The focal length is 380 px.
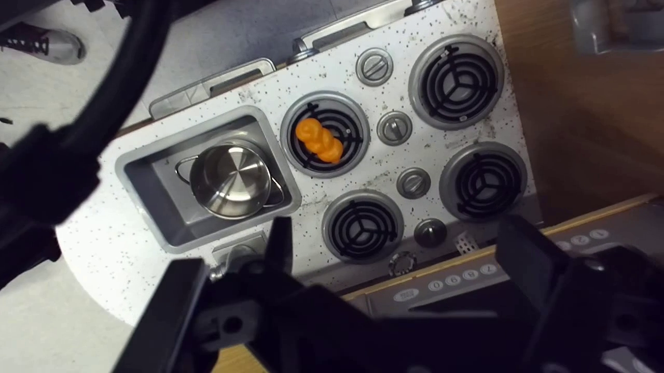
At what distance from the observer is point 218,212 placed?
24.46 inches

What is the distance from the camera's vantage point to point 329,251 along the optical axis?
63.9 centimetres

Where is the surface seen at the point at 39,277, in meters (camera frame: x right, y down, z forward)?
(-1.052, 0.327, 1.374)

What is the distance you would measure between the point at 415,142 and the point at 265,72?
0.296 metres

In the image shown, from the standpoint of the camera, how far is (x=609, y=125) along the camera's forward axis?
36.7 cm

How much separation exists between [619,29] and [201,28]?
99.7cm

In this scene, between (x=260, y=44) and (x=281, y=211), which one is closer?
(x=281, y=211)

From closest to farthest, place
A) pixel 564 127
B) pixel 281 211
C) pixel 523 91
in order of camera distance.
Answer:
pixel 564 127, pixel 523 91, pixel 281 211

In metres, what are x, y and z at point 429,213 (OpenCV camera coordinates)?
(0.158, 0.043, 0.613)

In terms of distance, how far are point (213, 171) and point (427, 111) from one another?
34.7 centimetres

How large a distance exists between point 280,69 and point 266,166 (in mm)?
148

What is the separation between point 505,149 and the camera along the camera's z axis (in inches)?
22.48

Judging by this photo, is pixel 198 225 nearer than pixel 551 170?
No

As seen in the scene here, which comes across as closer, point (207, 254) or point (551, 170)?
point (551, 170)

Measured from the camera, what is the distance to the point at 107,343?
149.1 cm

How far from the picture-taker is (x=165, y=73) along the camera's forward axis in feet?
3.578

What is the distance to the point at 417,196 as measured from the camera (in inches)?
23.61

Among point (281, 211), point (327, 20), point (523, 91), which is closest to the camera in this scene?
point (523, 91)

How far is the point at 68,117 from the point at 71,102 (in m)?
0.048

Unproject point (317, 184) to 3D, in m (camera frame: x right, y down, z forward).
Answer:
(-0.022, -0.004, 0.596)

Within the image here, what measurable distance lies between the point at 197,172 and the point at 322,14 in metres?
0.653

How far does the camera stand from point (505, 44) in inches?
20.20

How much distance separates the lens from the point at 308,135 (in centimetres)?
52.5
